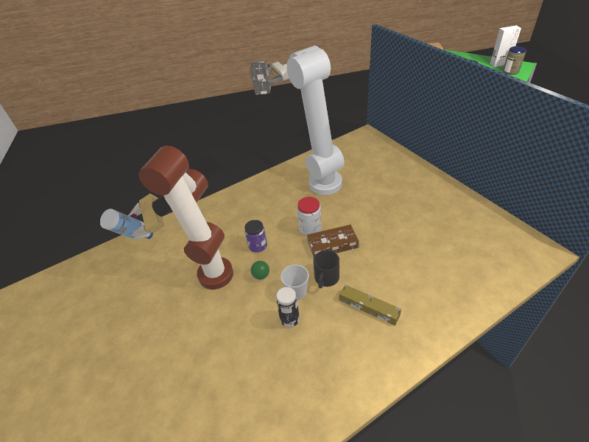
measured depth of the box at (x=333, y=240) (metres) = 1.5
measured depth of the cup at (x=296, y=279) (metres) = 1.4
measured depth of the jar at (x=255, y=236) (metres) = 1.4
